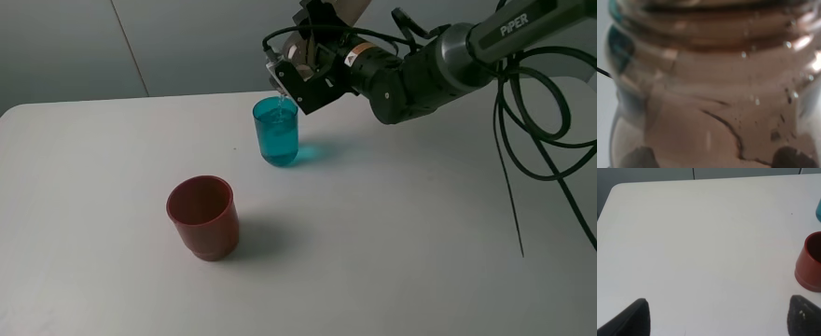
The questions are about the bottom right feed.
> What is the projected distance from the fingertips to the red-brown cup located at (811, 262) along the approach direction?
[a] 187 mm
[b] 361 mm
[c] 96 mm
[d] 50 mm
[a]
> Does the red-brown cup located at (811, 262) appear on the right-hand side relative to the gripper?
[a] No
[b] Yes
[b]
